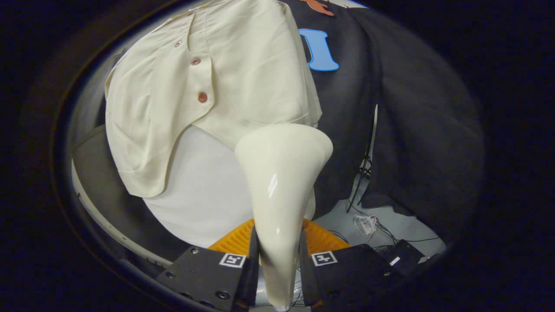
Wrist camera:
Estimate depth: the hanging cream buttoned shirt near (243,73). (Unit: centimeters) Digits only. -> 14.8
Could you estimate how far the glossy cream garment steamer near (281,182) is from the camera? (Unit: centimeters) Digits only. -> 10.8
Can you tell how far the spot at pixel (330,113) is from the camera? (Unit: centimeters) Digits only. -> 55.0
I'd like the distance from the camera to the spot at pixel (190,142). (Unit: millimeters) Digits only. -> 168
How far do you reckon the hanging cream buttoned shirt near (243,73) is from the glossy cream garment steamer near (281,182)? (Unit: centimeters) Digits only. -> 16.4
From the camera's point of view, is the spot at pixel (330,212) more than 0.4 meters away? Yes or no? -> yes
